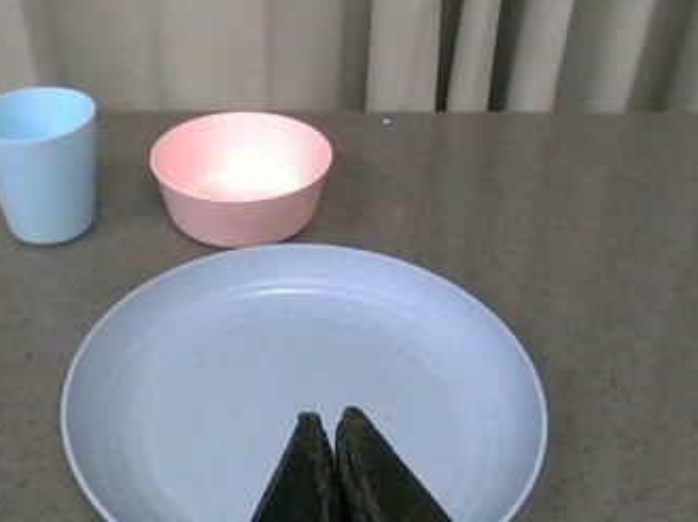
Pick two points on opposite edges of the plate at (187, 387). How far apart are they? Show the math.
Physical size ≈ 22.0 cm
Opposite edges: (65, 440), (535, 372)
Apparent size = √((535 − 65)² + (440 − 372)²) = 475 px
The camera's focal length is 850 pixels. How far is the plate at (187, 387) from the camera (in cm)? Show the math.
Distance = focal length × physical size / apparent size = 850 × 22.0 / 475 = 39.4 cm
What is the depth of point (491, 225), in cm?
56.3
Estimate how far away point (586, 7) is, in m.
0.675
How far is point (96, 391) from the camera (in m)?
0.404
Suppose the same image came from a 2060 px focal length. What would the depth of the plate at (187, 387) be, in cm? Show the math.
Distance = focal length × physical size / apparent size = 2060 × 22.0 / 475 = 95.4 cm
